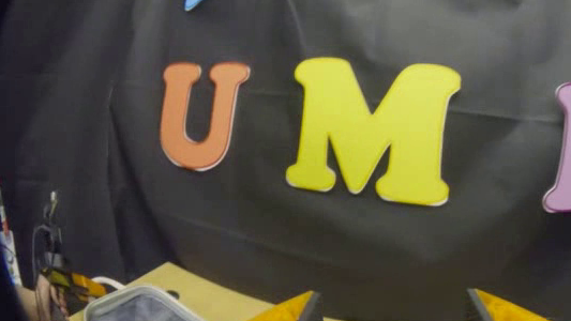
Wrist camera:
From where this photo was taken, how far away is the spot at (480, 76)? Answer: 62.6 centimeters
Work out which of the spot at (195, 174) and the spot at (305, 137) is closer to the camera. Answer: The spot at (305, 137)
When you look at this picture and think about how far things are from the camera, which would you say is nearer, the spot at (521, 29) or the spot at (204, 147)? Answer: The spot at (521, 29)
For this image, determine the depth of the spot at (279, 189). Answer: 83.5 centimeters
Work out how far the spot at (436, 78) is from the camera's viewpoint. Answer: 66.3 centimeters
